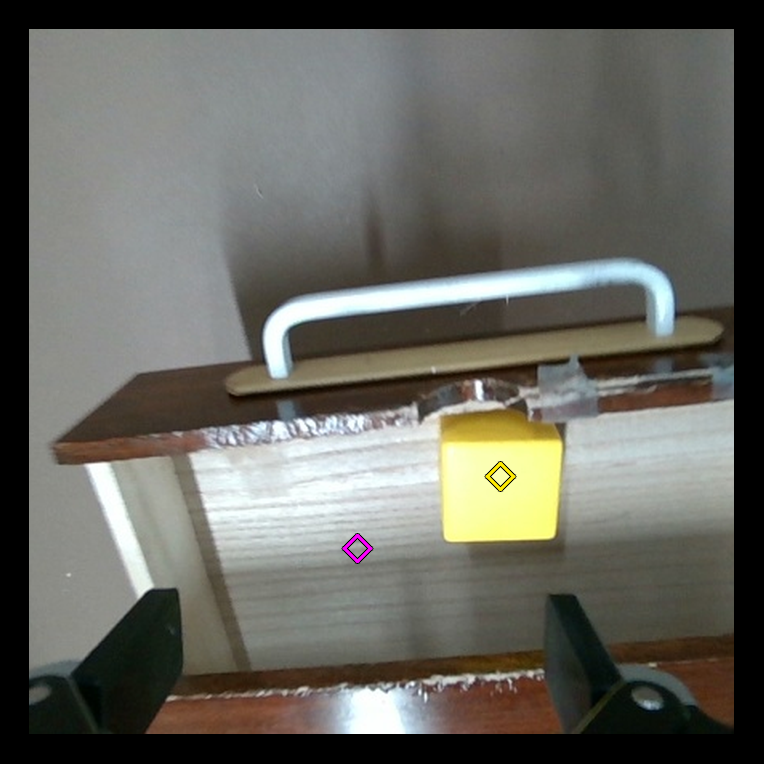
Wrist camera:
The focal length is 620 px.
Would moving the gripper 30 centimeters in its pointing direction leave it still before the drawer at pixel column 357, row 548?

no

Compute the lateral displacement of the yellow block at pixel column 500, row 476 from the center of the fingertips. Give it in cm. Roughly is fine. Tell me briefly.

About 5 centimeters to the right.

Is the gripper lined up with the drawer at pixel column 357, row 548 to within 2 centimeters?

no

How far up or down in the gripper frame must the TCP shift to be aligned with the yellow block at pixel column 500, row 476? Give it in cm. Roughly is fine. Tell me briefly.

1 centimeter up.

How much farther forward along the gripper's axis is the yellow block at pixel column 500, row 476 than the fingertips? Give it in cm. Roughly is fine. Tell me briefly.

9 centimeters along the approach axis.

